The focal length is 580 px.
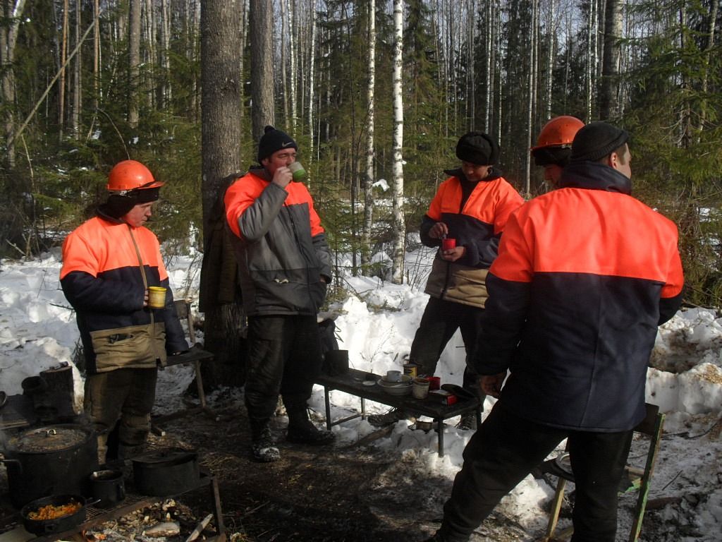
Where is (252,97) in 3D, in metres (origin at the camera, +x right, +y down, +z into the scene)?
(-1.60, -2.56, 8.63)

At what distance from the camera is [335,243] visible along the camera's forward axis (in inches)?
317

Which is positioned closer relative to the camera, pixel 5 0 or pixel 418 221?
pixel 5 0

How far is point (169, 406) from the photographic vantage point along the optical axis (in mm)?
5270

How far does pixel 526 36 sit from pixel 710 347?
2759 centimetres

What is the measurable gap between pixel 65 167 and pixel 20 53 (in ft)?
23.5

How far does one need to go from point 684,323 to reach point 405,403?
316cm

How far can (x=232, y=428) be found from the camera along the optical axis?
478 centimetres

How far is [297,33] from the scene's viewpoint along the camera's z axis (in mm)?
28141

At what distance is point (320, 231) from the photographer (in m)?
4.37

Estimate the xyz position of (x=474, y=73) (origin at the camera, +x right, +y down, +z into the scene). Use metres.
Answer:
(6.06, -10.49, 31.06)

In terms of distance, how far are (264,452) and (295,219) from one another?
162 cm

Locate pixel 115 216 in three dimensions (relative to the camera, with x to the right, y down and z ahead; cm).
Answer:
(-146, -32, 347)

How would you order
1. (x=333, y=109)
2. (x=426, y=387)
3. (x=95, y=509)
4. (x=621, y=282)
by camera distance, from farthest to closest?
1. (x=333, y=109)
2. (x=426, y=387)
3. (x=95, y=509)
4. (x=621, y=282)

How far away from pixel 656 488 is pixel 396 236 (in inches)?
275

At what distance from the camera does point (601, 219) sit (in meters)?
2.16

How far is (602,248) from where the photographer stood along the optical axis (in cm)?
214

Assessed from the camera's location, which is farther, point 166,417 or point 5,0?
point 5,0

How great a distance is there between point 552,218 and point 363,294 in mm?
5668

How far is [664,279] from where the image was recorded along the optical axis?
2.18 metres

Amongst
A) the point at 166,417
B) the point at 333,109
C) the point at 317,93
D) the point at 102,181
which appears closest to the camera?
the point at 166,417

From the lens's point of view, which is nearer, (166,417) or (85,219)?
(166,417)

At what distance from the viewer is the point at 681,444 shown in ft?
13.2
